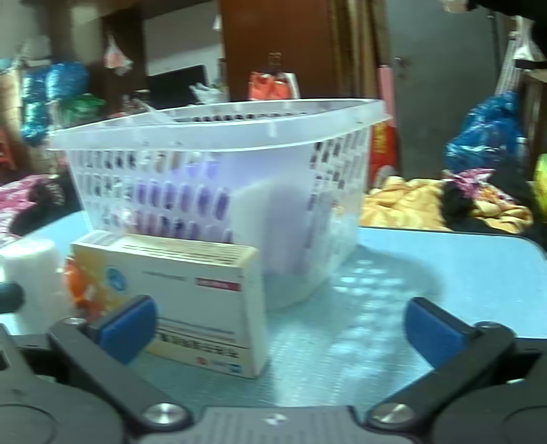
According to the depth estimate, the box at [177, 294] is twenty centimetres from the camera.
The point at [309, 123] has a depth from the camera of twenty-one centimetres.
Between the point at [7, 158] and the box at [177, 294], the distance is three hundred sixty-eight centimetres.
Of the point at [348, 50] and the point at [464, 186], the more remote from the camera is the point at [348, 50].
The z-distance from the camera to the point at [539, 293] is twenty-four centimetres.
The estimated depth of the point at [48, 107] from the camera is two hundred eighty-one centimetres.
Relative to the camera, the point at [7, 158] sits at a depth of two hundred ninety-three centimetres.
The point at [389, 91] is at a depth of two hundred fifty-five centimetres.
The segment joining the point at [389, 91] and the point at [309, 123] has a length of two hundred sixty-one centimetres.
